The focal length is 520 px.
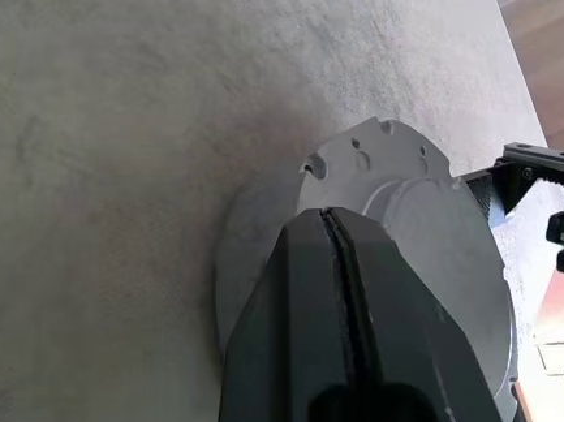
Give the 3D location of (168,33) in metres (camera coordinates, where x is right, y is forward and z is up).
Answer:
(-0.029, 0.127, 0.046)

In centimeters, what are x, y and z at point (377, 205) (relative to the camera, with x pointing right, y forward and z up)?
(2.2, 12.3, 0.1)

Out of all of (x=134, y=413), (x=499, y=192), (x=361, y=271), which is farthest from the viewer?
(x=499, y=192)

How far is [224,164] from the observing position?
131mm

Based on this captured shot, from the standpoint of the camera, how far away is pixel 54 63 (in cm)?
9.9

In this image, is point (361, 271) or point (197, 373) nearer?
point (361, 271)

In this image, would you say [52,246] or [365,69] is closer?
[52,246]

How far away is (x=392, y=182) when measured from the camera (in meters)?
0.130

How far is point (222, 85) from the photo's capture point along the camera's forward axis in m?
0.139

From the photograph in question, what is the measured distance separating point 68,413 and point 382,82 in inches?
7.47

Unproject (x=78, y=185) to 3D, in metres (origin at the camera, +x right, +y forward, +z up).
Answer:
(-0.039, 0.096, 0.005)

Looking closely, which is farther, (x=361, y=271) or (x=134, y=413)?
(x=134, y=413)

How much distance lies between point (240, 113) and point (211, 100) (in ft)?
0.037

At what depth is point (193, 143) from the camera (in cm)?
12.4

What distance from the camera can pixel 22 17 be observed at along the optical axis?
9.5cm

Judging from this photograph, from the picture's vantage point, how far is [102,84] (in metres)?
0.107

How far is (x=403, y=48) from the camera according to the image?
0.264 metres

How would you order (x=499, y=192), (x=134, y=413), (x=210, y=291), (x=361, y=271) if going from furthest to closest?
1. (x=499, y=192)
2. (x=210, y=291)
3. (x=134, y=413)
4. (x=361, y=271)

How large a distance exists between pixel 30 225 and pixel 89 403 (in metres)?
0.033

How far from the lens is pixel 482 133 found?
0.350 meters

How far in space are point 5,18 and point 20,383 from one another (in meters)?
0.066

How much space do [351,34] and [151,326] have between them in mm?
162
